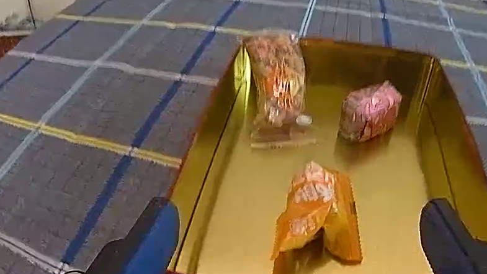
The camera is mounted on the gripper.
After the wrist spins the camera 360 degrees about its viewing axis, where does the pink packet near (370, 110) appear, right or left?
right
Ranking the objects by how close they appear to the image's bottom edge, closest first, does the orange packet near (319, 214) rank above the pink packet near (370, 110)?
yes
